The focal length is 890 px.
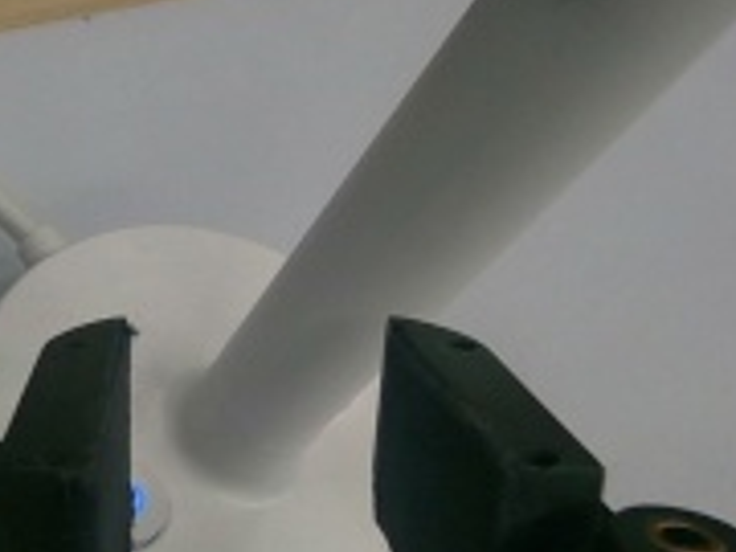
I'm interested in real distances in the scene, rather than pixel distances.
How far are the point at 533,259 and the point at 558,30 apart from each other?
211 millimetres

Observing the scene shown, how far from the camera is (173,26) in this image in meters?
0.282

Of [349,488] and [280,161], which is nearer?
[349,488]

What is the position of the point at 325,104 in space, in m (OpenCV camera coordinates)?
(-0.015, -0.055, 0.295)

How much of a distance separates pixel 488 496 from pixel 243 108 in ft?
0.703

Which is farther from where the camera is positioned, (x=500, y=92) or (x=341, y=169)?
(x=341, y=169)

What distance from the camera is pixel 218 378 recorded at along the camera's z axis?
5.81 inches

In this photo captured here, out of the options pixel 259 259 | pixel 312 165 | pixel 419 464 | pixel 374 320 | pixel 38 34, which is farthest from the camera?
pixel 312 165

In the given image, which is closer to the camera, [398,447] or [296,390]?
[398,447]

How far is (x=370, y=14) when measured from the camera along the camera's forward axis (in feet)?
1.122

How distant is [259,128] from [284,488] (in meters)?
0.140

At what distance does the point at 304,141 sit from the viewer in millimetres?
279

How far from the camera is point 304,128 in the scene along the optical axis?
0.928 ft

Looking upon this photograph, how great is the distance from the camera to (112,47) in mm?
262

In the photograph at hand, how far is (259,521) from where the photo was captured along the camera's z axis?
0.510 ft

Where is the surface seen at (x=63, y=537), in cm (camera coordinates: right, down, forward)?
(-2.5, 2.2, 7.0)

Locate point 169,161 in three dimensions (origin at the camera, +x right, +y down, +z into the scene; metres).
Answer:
(-0.056, -0.032, 0.245)

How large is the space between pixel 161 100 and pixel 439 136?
0.170 metres

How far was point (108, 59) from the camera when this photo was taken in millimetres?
258

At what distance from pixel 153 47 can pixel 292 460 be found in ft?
0.536

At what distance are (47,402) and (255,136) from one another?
0.195 metres

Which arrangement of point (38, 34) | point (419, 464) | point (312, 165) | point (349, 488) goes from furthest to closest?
point (312, 165) > point (38, 34) > point (349, 488) > point (419, 464)

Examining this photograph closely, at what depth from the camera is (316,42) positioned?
31.5cm
